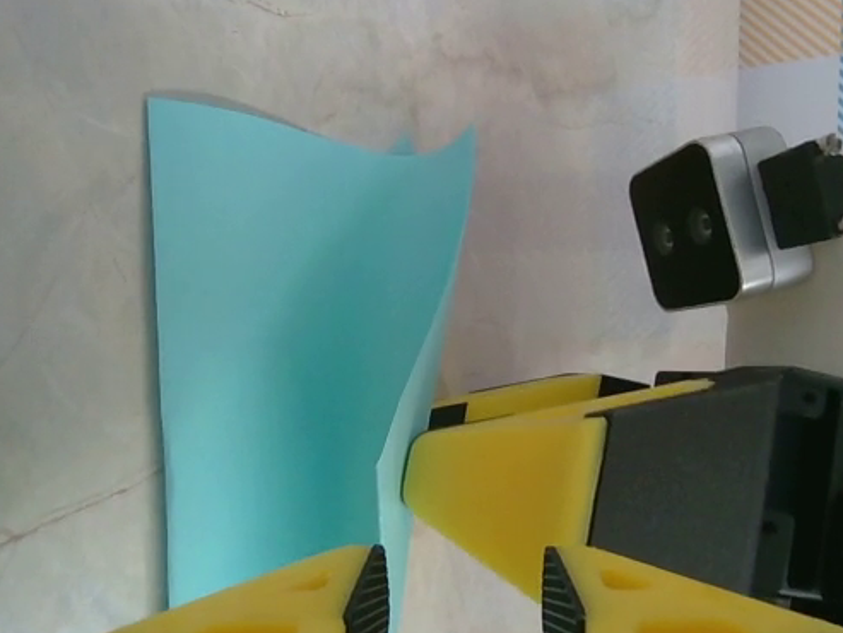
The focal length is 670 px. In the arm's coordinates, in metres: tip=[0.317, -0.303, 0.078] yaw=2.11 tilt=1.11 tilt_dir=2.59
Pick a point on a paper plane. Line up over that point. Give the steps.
Paper plane: pixel (282, 358)
Going straight down, the gripper lands at: (182, 517)
Offset right in the picture ≈ 0.024 m
Offset up in the picture ≈ 0.027 m
Picture right, in the arm's axes = (cos(yaw), sin(yaw)) = (cos(2.11), sin(2.11)) = (-0.513, 0.858)
Picture up, in the arm's axes = (-sin(yaw), cos(yaw)) = (-0.858, -0.513)
Move = offset right × picture right + offset up × picture up = 0.024 × (-0.513, 0.858) + 0.027 × (-0.858, -0.513) = (-0.035, 0.007) m
Goal = tip + move = (0.317, -0.303) + (-0.035, 0.007) = (0.282, -0.296) m
Distance to move = √((-0.035)² + 0.007²) = 0.036 m
Lined up already (within 0.02 m)? 0.036 ≥ 0.02, so no
